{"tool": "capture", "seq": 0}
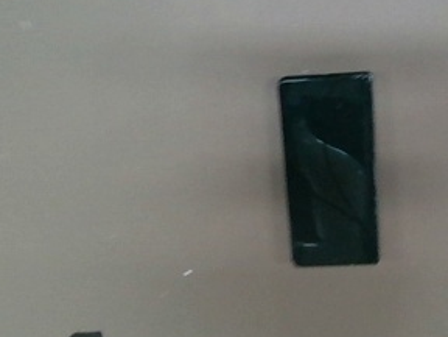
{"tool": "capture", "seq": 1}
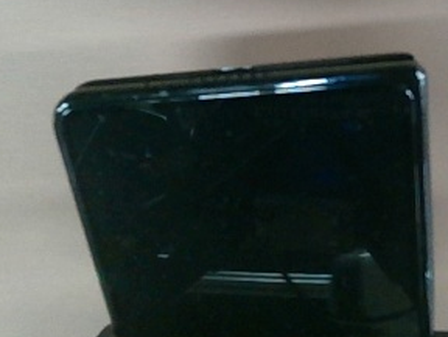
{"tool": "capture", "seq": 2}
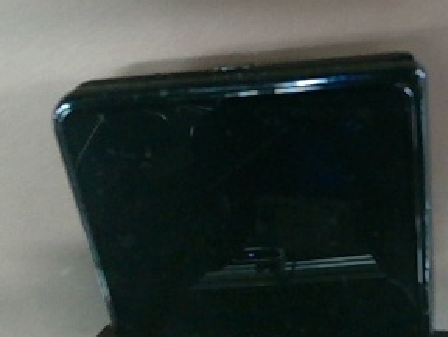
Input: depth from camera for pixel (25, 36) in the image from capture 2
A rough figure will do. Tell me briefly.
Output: 6 inches.
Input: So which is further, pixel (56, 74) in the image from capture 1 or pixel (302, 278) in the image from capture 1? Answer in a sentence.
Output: Pixel (56, 74) in the image from capture 1 is more distant.
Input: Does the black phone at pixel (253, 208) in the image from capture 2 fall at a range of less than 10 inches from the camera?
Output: yes
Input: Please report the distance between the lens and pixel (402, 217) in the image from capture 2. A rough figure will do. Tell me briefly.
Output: Estimated at 5 inches.
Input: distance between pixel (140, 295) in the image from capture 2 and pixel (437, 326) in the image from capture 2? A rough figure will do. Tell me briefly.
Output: 3 inches
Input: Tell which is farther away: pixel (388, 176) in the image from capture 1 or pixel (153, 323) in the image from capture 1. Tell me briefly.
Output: Pixel (153, 323) in the image from capture 1, by depth.
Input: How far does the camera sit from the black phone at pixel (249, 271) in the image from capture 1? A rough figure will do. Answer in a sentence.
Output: Its depth is about 5 inches.
